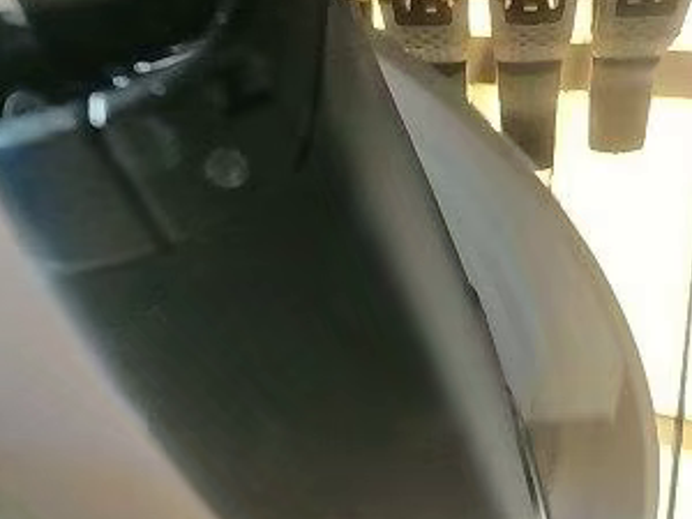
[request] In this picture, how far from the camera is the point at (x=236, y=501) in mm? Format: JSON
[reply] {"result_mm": 76}
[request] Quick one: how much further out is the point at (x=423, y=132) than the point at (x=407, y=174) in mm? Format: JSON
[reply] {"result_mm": 34}
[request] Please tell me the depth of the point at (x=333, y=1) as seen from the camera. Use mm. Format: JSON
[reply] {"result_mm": 58}
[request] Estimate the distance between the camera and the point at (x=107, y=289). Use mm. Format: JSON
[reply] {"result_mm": 61}
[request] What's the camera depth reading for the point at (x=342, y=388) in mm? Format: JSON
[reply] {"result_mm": 66}
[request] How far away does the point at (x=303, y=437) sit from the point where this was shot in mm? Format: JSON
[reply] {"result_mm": 69}
